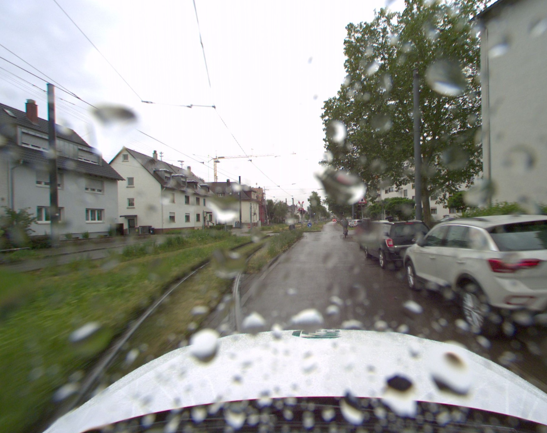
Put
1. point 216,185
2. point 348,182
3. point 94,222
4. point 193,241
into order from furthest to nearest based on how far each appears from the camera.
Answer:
point 216,185 → point 94,222 → point 348,182 → point 193,241

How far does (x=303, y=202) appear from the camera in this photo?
39.5 m

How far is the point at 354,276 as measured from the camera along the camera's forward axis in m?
7.62

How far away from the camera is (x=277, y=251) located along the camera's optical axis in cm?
1259

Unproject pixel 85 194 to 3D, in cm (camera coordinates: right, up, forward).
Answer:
(-1657, 195, 2883)

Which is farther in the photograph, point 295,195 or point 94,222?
point 295,195

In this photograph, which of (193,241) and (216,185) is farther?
(216,185)

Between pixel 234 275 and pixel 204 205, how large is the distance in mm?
48786

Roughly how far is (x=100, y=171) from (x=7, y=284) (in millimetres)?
24318

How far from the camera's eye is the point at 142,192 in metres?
41.4

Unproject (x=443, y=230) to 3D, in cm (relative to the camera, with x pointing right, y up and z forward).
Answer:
(293, -24, 465)

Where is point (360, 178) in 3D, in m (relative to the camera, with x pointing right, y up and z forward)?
(7.96, 3.38, 25.44)

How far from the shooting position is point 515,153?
601 inches

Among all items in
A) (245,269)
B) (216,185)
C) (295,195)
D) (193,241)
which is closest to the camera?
(245,269)

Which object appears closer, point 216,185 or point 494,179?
point 494,179

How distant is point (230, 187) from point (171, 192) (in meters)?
34.3

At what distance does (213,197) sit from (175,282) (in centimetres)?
5253

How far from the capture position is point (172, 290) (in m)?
6.82

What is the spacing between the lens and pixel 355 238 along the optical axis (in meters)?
22.7

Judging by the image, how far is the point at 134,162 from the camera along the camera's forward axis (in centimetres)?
4159

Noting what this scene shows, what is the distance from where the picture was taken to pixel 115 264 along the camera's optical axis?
12.1 meters

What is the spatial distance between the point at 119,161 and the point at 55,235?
22739mm

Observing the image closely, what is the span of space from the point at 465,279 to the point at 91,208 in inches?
1261
